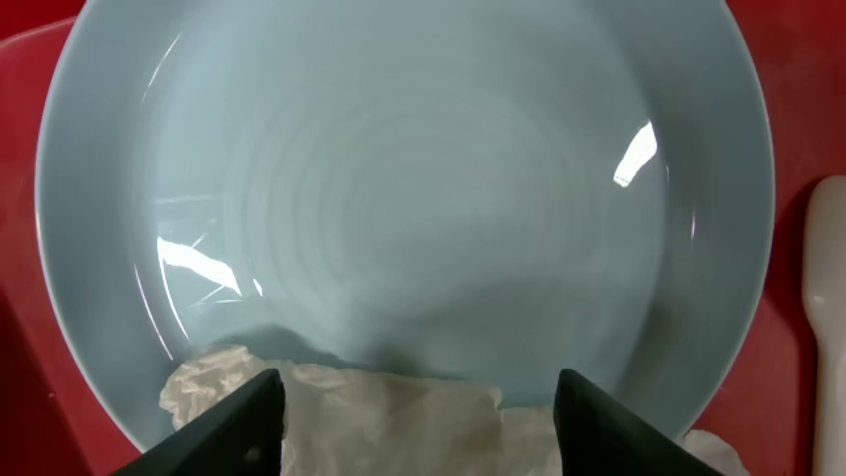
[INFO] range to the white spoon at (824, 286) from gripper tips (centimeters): 13.5
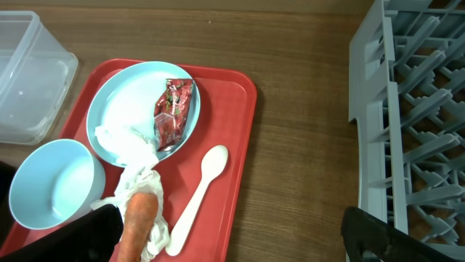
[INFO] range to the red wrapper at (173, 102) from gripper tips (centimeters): 29.3
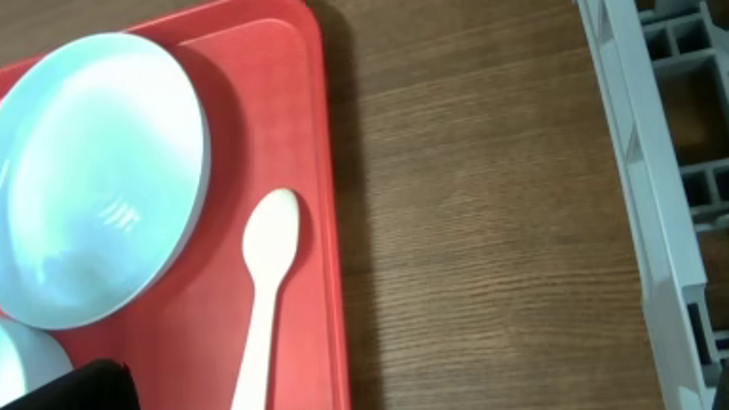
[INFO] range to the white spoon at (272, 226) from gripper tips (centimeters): 25.3
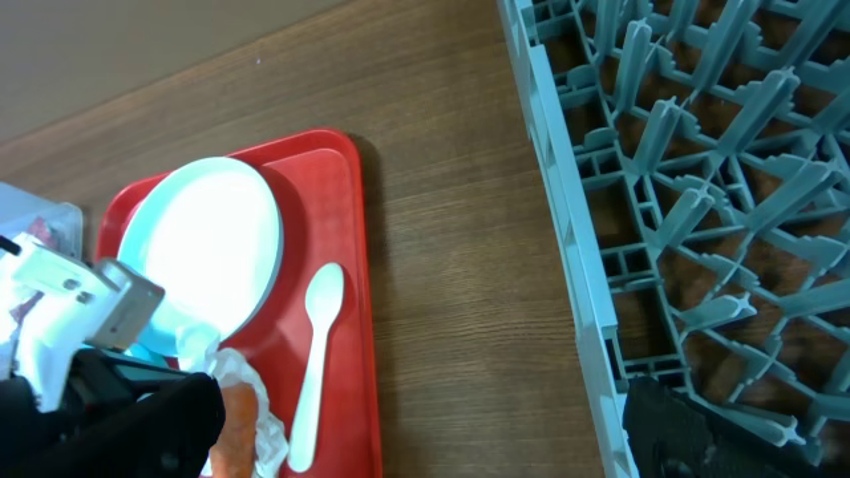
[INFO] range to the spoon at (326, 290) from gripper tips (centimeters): 26.2
